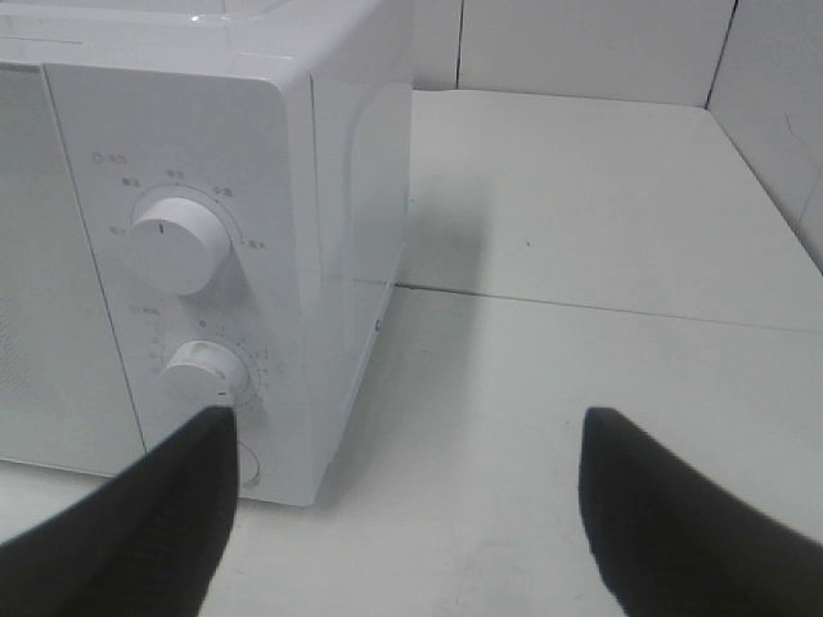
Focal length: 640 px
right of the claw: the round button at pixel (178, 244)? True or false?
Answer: false
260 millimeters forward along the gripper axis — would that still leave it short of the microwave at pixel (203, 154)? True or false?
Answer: false
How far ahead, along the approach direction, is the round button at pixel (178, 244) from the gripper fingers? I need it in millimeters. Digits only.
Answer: 144
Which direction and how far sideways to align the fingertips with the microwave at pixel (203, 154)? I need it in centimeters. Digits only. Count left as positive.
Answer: 7.7
